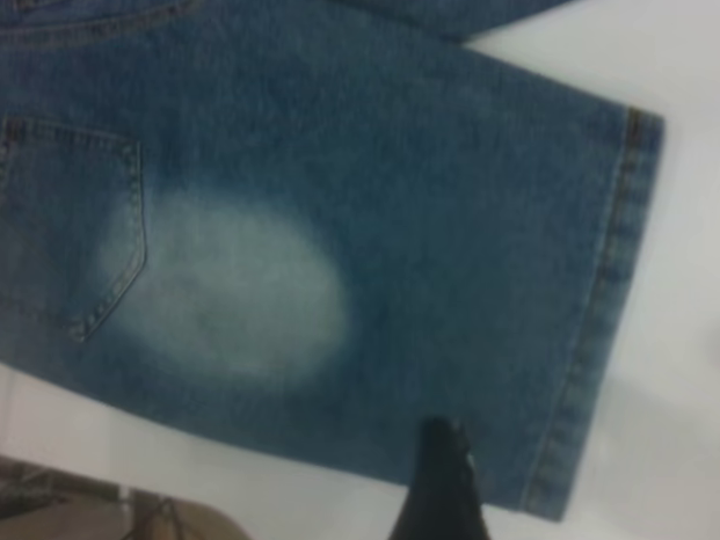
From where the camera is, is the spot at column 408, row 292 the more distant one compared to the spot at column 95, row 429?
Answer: No.
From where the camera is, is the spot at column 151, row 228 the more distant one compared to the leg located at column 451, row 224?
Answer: Yes.
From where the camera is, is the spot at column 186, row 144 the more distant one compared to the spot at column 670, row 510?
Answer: Yes.
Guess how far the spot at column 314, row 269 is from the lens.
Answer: 365 mm.
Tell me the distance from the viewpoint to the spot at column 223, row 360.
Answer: 378 mm.
